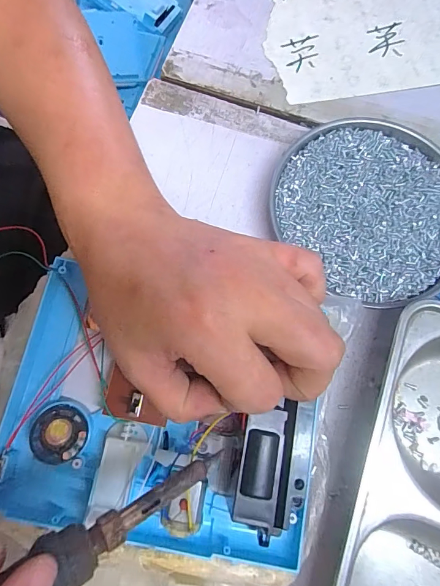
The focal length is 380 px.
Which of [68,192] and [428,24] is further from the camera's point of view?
[428,24]

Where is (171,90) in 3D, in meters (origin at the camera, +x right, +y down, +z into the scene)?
(-0.040, -0.165, 0.298)

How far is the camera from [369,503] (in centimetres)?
21.1

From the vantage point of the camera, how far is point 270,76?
0.975 feet

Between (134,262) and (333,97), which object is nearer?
(134,262)

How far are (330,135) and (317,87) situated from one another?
0.180 feet

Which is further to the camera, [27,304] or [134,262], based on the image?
[27,304]

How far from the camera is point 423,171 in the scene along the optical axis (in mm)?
272

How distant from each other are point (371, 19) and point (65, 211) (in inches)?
11.92

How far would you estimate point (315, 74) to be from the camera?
0.973 ft

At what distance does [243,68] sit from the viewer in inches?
11.71

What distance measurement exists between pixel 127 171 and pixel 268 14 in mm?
227

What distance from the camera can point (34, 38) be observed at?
0.667 feet

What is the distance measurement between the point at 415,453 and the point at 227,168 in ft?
0.749

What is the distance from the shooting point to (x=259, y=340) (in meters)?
0.159

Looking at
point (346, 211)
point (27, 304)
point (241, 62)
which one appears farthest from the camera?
point (241, 62)

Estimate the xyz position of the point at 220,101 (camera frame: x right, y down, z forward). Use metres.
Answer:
(0.000, -0.155, 0.296)

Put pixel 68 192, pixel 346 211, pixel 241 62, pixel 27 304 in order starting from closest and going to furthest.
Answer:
pixel 68 192
pixel 27 304
pixel 346 211
pixel 241 62

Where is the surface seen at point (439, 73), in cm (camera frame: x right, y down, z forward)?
(17.7, -17.8, 29.8)

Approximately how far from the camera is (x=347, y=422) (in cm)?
25.5

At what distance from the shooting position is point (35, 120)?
0.200 metres

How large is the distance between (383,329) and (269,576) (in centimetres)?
15.6

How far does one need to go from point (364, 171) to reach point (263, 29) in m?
0.155
